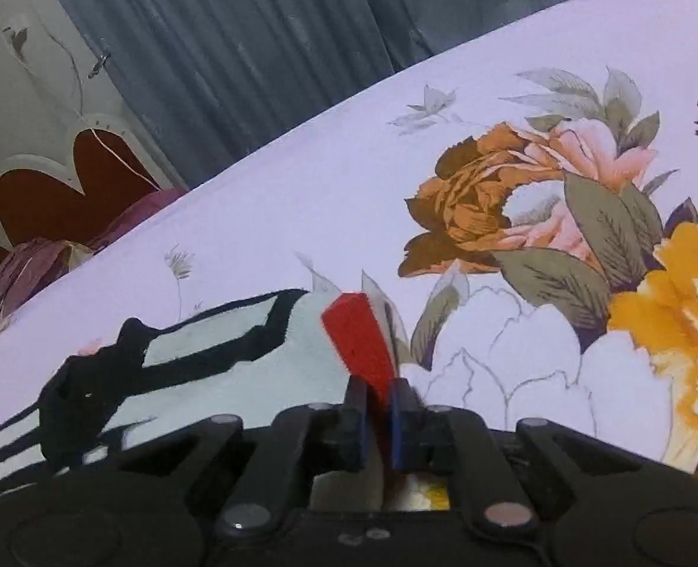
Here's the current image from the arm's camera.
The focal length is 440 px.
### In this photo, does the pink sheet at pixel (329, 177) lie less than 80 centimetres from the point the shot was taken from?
Yes.

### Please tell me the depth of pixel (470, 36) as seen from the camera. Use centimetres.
Approximately 114.4 centimetres.

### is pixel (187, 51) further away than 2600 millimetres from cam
No.

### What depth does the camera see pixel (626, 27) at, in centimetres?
Approximately 24.6 centimetres.

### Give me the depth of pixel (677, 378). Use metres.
Approximately 0.104 metres.

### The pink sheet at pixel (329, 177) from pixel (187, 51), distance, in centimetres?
Approximately 126.6 centimetres.

